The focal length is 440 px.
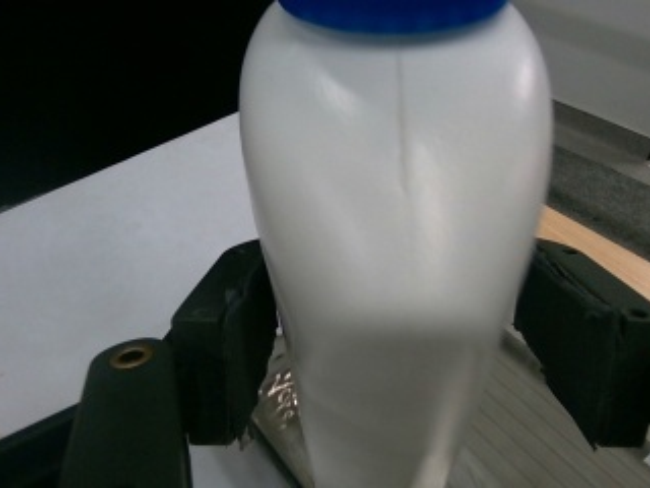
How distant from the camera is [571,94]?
56.53 inches

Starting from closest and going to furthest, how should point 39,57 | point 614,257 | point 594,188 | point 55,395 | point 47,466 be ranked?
point 47,466, point 55,395, point 614,257, point 39,57, point 594,188

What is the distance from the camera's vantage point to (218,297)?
3.02 inches

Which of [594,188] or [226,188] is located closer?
[226,188]

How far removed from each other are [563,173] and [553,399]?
4.256 ft

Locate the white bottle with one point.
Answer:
(397, 234)

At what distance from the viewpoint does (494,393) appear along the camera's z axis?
234mm

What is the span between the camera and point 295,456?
0.219 metres

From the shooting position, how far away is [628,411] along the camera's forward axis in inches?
2.70

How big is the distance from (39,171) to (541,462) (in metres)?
1.362

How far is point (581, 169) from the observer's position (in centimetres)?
132.7

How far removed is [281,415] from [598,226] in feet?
4.007

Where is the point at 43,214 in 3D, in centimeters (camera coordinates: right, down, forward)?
(-22.0, -2.3, 36.3)

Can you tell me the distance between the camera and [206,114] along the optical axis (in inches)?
59.03

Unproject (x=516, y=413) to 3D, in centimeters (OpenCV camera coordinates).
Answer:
(10.2, 9.0, 22.6)

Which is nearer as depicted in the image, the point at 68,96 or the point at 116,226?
the point at 116,226

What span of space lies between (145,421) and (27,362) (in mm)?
270

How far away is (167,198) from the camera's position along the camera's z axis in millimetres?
368
